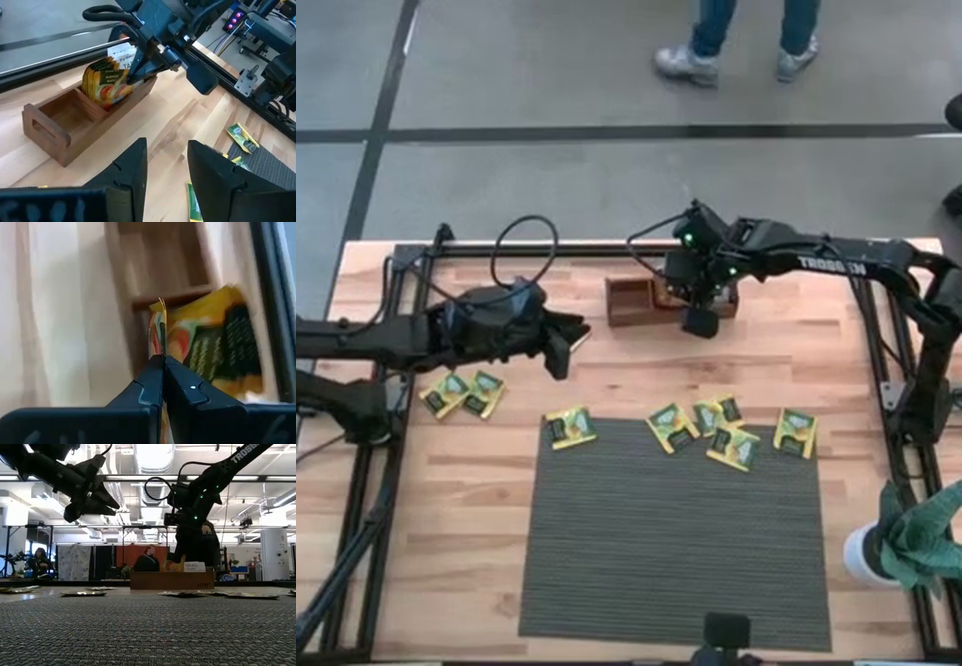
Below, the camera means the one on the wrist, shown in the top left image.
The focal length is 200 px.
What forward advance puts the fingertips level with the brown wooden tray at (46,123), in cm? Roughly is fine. About 12 centimetres.
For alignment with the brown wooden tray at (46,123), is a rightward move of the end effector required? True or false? False.
